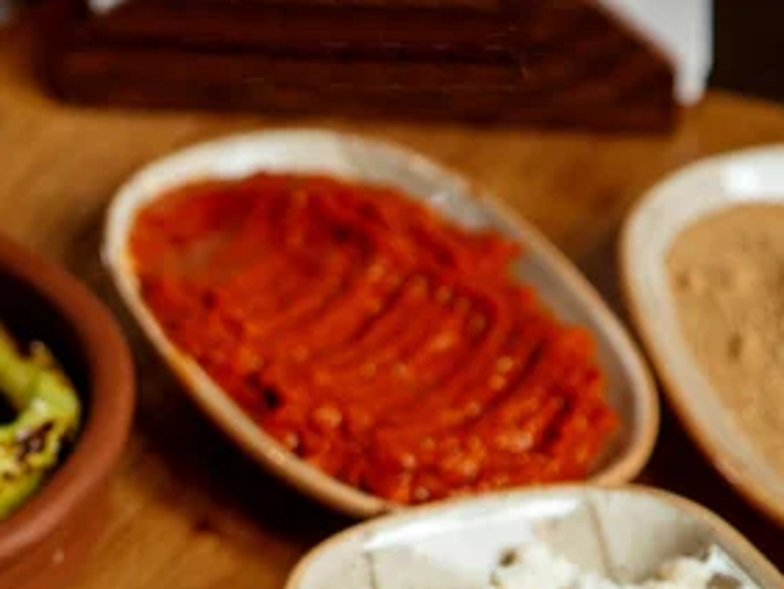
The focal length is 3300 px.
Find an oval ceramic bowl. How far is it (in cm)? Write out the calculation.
Location: (443, 201)
Opposite edges: (109, 206), (649, 373)
Size in the image = sqrt((649 - 109)^2 + (373 - 206)^2) = 565 px
Real size: about 16.6 cm
Distance from the camera = focal length * real size / size in the image = 3300 * 16.6 / 565 = 97.0 cm
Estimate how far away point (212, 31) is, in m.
1.07
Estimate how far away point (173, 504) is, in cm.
92.0
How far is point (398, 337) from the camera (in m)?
0.94
